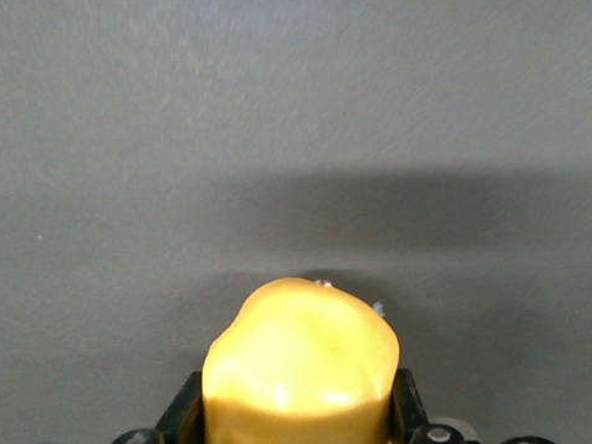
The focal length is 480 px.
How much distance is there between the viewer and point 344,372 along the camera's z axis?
0.13 metres

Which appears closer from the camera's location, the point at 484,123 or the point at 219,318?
the point at 484,123

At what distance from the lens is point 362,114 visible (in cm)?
16.2

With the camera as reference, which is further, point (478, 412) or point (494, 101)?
point (478, 412)

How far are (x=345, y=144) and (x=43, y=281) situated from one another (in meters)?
0.12

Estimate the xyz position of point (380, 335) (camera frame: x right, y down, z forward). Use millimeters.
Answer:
(26, 34, 142)

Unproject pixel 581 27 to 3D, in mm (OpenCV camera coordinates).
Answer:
(94, -64, 151)

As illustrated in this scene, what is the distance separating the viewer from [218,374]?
13.2cm

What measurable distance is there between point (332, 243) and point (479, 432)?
0.10m

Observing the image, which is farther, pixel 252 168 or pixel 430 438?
pixel 252 168

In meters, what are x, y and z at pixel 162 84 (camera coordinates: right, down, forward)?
(-0.044, -0.046, 0.164)

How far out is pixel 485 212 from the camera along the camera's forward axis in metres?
0.17

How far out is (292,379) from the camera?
4.97 inches

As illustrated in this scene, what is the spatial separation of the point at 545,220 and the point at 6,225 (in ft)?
0.64

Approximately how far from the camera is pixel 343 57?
6.24 inches

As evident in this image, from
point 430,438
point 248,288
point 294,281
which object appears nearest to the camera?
point 430,438

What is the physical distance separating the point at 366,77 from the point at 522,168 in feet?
0.21

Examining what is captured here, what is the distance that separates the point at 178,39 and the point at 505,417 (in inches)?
7.30

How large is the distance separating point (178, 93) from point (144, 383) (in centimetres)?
11.0

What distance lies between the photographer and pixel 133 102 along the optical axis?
6.55 inches

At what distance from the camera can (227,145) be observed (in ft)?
0.55

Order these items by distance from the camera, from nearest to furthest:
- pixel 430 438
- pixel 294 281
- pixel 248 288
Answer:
pixel 430 438, pixel 294 281, pixel 248 288

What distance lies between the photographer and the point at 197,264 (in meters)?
0.18
